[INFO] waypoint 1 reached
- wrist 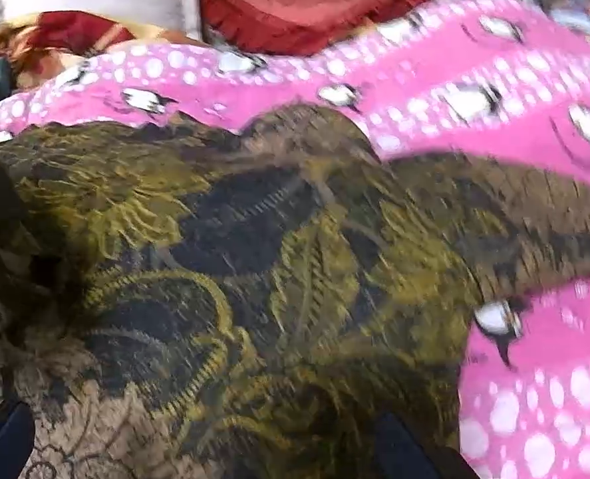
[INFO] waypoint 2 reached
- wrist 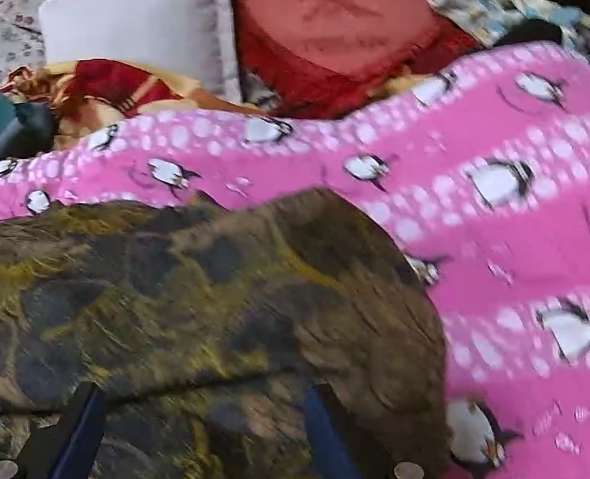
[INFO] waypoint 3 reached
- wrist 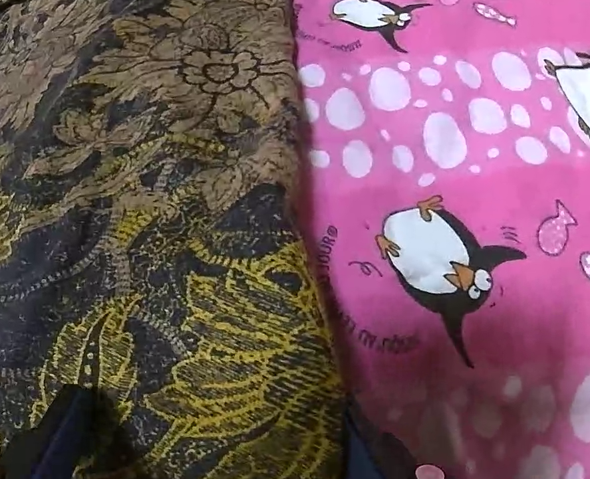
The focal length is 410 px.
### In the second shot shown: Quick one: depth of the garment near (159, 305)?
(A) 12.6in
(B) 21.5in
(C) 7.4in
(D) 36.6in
C

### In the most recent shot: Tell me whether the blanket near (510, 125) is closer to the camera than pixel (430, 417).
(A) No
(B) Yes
A

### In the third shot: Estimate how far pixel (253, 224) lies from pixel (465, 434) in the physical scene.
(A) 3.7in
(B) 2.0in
A

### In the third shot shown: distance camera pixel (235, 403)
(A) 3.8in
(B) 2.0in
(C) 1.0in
A

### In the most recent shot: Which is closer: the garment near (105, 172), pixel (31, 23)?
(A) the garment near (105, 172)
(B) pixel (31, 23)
A

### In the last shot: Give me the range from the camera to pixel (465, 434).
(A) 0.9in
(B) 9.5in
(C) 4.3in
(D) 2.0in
C

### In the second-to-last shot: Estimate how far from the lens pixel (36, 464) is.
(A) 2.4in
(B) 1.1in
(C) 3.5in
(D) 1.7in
A

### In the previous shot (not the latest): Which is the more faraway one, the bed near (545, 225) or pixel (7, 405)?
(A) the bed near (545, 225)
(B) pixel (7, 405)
A

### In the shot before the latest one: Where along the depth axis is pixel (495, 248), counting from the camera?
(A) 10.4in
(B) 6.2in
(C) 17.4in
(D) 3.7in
A

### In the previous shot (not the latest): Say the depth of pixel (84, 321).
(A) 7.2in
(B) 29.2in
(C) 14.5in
A

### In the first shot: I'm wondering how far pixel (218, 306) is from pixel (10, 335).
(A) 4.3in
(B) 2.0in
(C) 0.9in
A

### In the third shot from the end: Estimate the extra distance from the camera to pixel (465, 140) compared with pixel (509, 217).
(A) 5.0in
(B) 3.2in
B

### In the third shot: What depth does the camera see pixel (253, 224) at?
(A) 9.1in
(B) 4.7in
B

